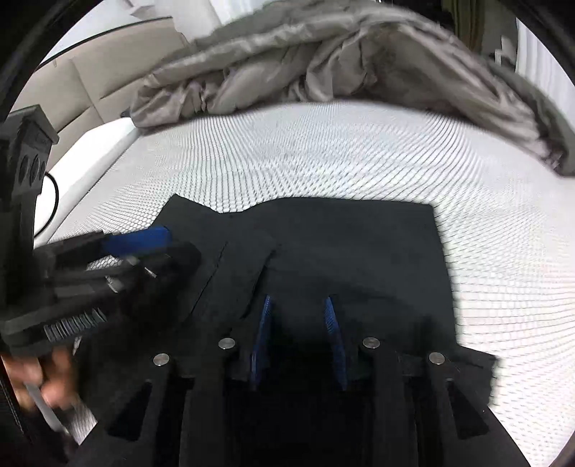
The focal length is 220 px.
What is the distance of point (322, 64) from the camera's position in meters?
0.389

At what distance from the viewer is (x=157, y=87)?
418mm

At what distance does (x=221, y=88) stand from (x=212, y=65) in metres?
0.071

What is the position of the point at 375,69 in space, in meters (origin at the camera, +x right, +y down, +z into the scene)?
(0.192, -0.413, 0.378)

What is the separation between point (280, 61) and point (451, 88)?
0.398 m

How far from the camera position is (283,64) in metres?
0.385

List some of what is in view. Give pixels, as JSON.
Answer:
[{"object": "beige padded headboard", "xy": [90, 79]}, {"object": "mattress", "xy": [323, 151]}]

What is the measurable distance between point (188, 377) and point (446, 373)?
3.79 inches

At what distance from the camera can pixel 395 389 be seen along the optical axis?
56 millimetres

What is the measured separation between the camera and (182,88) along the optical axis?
43.6 cm

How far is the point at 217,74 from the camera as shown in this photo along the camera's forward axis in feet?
1.335

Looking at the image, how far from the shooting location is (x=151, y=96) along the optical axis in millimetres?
442

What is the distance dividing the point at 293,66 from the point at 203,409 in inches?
22.88

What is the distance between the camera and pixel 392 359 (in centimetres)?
7.1

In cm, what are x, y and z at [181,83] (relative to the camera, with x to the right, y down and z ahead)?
(-30.5, -43.1, 42.2)

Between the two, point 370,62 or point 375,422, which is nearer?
point 375,422
